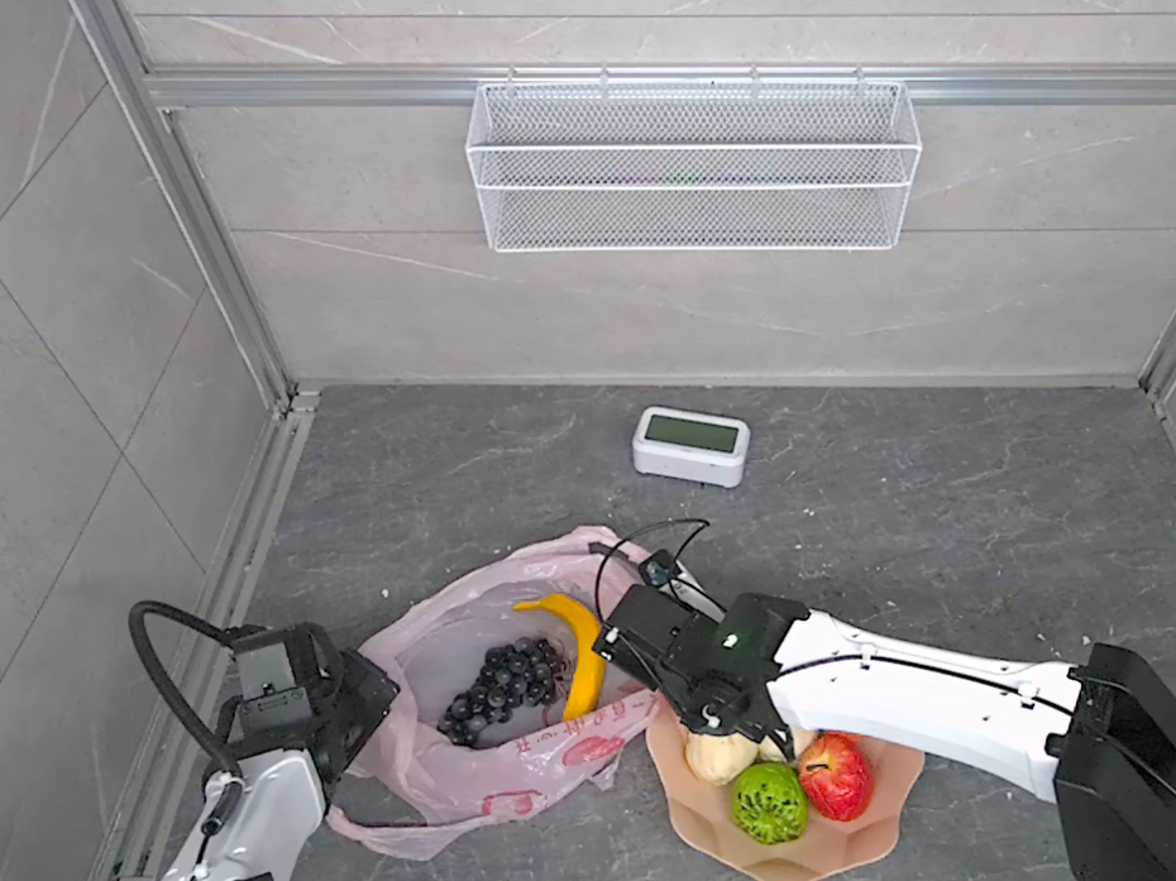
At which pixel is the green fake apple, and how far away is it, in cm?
(771, 804), 80.7 cm
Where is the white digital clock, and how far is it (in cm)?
(669, 444), 110.8 cm
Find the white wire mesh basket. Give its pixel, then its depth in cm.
(608, 176), 102.6 cm
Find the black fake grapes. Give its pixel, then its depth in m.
(517, 676), 0.906 m
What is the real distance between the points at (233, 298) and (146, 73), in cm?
27.4
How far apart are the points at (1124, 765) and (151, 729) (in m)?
0.94
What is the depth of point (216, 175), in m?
1.03
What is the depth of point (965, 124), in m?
0.99
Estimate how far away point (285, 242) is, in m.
1.09
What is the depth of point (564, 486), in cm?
112.0
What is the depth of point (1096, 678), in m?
0.49
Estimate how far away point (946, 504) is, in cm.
110.8
